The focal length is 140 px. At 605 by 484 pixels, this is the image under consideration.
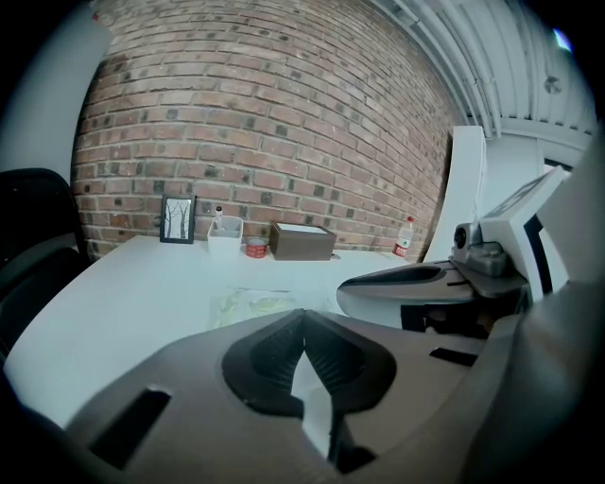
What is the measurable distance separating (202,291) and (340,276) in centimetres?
35.1

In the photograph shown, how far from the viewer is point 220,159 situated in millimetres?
370

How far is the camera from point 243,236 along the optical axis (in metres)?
0.484

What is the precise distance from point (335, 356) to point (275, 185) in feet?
1.583

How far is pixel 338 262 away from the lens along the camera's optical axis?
503 millimetres

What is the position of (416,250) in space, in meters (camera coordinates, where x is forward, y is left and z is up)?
(0.997, -0.943, -0.090)

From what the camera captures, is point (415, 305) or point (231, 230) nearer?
point (415, 305)

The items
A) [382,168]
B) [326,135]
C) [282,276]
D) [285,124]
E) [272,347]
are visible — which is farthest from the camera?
[382,168]

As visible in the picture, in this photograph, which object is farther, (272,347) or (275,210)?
(275,210)

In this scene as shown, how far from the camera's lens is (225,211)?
43.2 centimetres

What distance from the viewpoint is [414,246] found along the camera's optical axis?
0.953m

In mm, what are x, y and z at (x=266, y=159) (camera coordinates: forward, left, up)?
(420, 118, 263)

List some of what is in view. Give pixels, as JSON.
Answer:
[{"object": "pack", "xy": [248, 305]}]

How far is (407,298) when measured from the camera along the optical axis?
0.071m

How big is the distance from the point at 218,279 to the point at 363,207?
2.073 ft

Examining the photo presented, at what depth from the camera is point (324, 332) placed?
76 millimetres

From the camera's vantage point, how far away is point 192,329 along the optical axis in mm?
157

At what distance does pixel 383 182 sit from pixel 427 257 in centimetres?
84.5
